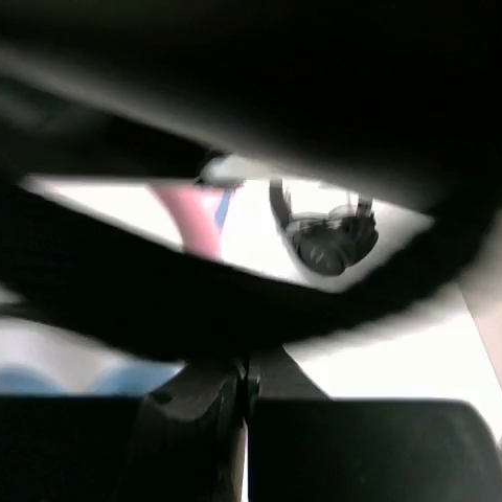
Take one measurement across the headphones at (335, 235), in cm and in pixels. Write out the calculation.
True size: about 12.3 cm
Edge pixels: (277, 223), (374, 244)
Size in pixels = sqrt((374 - 277)^2 + (244 - 223)^2) = 99 px
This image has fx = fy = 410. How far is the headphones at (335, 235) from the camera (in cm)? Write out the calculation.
Distance = focal length * true size / size in pixels = 410 * 12.3 / 99 = 50.9 cm
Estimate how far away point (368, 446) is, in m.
0.03
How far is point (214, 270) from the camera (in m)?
0.10
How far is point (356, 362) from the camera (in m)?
0.53
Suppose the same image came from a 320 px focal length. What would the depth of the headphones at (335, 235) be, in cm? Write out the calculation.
Distance = focal length * true size / size in pixels = 320 * 12.3 / 99 = 39.8 cm
